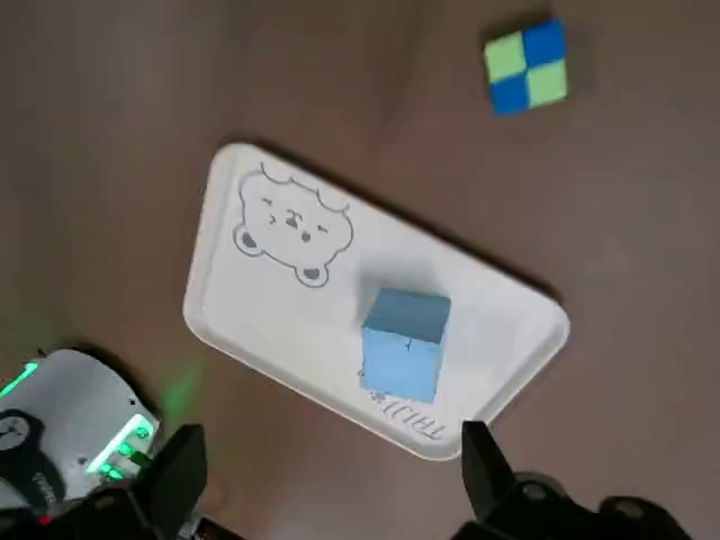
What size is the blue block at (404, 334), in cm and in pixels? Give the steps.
True span ≈ 8.3 cm
Opposite edges: (394, 395), (411, 292)
Span in pixels = √((411 − 394)² + (395 − 292)²) = 104 px
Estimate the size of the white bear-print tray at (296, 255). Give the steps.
True span ≈ 31.0 cm
Opposite edges: (199, 225), (516, 394)
Span in pixels = √((516 − 199)² + (394 − 225)²) = 359 px
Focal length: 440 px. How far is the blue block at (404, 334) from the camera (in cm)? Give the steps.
Distance = focal length × true span ÷ span in pixels = 440 × 8.3 ÷ 104 = 35.1 cm
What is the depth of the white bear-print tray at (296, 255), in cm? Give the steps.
Distance = focal length × true span ÷ span in pixels = 440 × 31.0 ÷ 359 = 38.0 cm
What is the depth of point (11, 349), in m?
0.58
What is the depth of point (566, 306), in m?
0.33
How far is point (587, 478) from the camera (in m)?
0.41
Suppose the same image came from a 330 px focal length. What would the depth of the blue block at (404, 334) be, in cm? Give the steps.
Distance = focal length × true span ÷ span in pixels = 330 × 8.3 ÷ 104 = 26.3 cm
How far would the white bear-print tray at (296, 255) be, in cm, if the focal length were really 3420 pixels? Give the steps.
Distance = focal length × true span ÷ span in pixels = 3420 × 31.0 ÷ 359 = 295.3 cm
